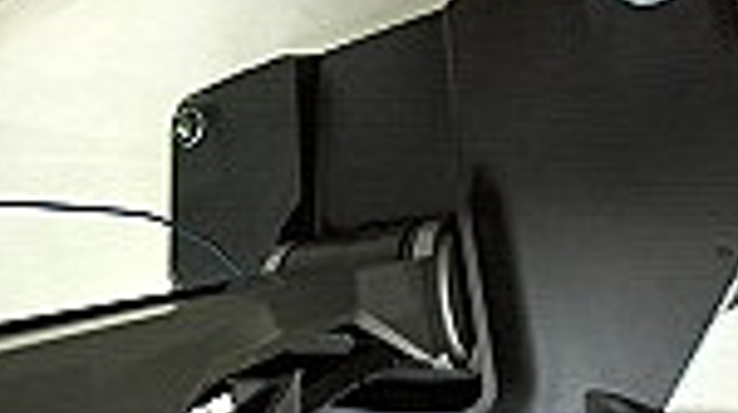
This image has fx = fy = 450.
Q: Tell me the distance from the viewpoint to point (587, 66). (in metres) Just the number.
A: 0.384
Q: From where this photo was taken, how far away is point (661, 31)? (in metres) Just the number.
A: 0.360
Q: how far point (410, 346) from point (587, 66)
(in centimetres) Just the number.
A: 28.3
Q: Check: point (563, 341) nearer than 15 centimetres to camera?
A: no
